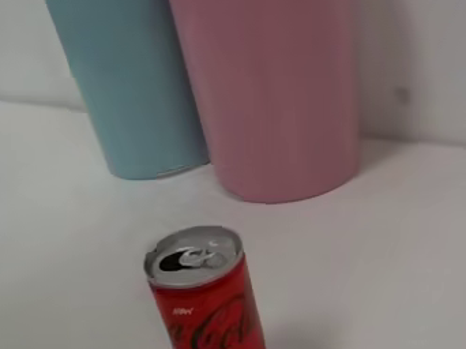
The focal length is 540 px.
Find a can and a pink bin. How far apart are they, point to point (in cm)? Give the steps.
Can: pixel (202, 289), depth ≈ 25.6 cm
Pink bin: pixel (266, 32), depth ≈ 40.7 cm
Gap in the image plane ≈ 19.2 cm
Depth gap = 40.7 - 25.6 = 15.1 cm
Straight-line distance = sqrt(gap in the image plane^2 + depth gap^2) = sqrt(19.2^2 + 15.1^2) = 24.4 cm
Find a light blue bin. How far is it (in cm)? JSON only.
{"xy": [116, 26], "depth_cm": 49.8}
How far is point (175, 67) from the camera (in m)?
0.530
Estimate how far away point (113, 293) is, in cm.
43.4
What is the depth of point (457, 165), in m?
0.490
